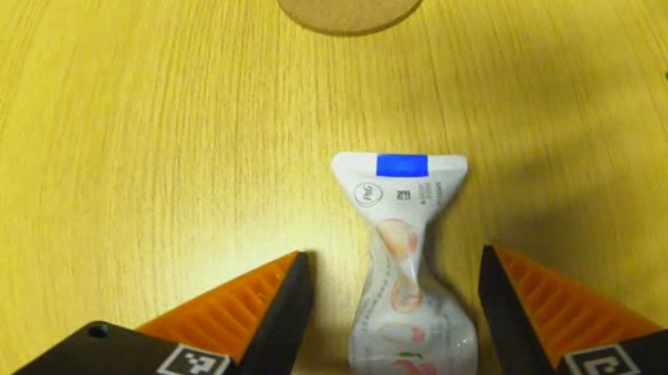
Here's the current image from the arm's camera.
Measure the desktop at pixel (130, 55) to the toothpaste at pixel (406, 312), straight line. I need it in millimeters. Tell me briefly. I'd say 193 mm.
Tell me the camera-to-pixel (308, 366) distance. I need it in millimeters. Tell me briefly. Estimated at 159 mm.
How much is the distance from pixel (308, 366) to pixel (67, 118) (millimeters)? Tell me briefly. I get 182 mm.
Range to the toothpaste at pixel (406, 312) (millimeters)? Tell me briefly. The toothpaste at pixel (406, 312) sits about 139 mm away.
